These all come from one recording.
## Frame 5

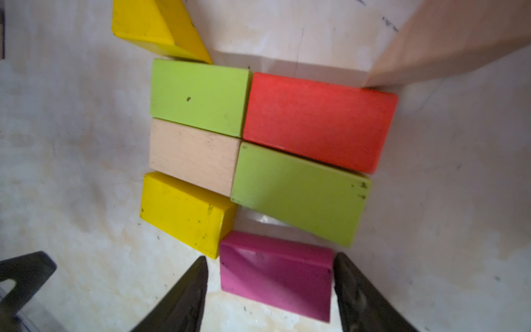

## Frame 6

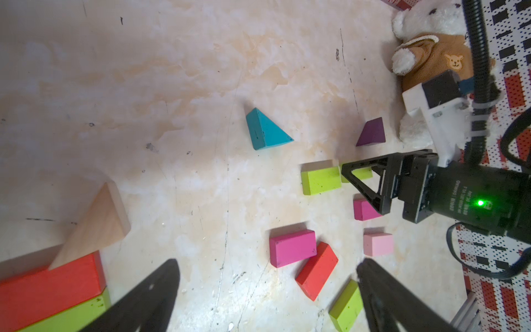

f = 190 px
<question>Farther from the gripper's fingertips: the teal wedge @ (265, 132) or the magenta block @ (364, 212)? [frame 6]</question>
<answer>magenta block</answer>
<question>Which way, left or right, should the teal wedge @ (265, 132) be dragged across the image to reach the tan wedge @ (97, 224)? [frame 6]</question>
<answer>left</answer>
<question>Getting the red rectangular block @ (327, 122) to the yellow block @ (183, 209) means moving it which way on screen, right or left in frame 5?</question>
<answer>left</answer>
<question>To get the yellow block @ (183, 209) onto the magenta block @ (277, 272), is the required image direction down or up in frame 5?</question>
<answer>down</answer>
